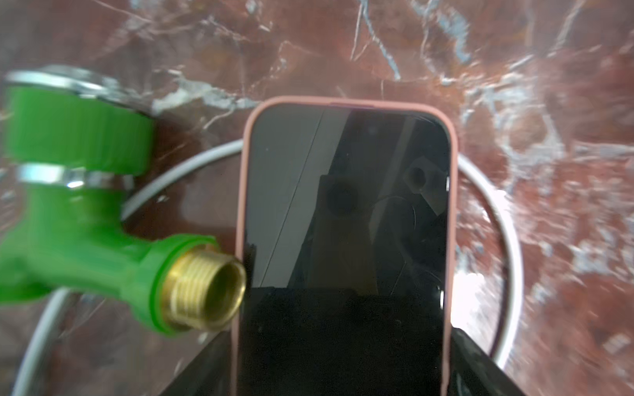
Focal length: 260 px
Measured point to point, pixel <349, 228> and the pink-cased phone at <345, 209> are 6 mm apart.
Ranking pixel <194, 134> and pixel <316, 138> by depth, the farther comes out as pixel <194, 134>.
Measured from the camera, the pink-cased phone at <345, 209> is 91 mm away.
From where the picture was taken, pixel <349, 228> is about 91 mm away.
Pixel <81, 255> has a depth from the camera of 97 mm.
